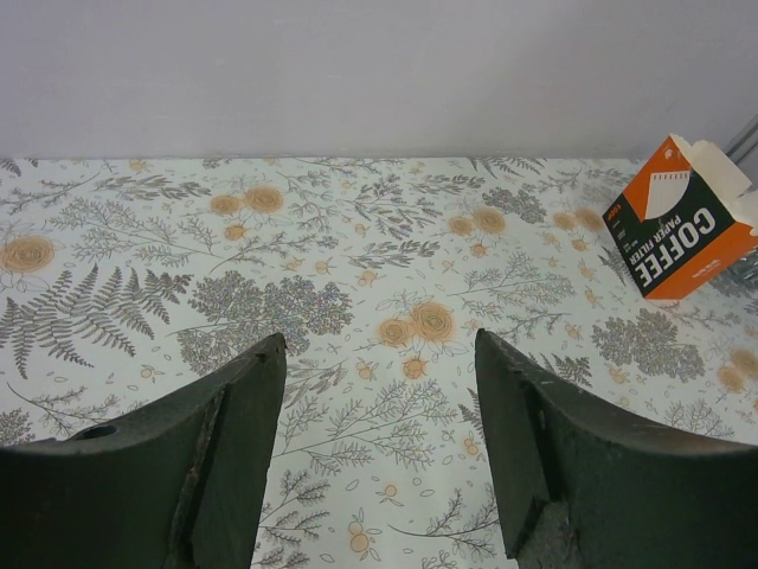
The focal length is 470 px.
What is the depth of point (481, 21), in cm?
48.0
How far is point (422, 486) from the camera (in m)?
0.358
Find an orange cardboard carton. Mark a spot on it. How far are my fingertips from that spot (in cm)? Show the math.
Where the fingertips would meet: pixel (379, 347), depth ≈ 14.9 cm
Orange cardboard carton: pixel (682, 219), depth ≈ 48.9 cm
Ahead = object depth - fingertip depth = 48.9 - 14.9 = 34.0 cm
Right of the fingertips ≈ 31.8 cm
Down from the fingertips ≈ -9.0 cm
Total distance = sqrt(ahead^2 + right^2 + down^2) = sqrt(34.0^2 + 31.8^2 + (-9.0)^2) = 47.4 cm
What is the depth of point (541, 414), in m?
0.088
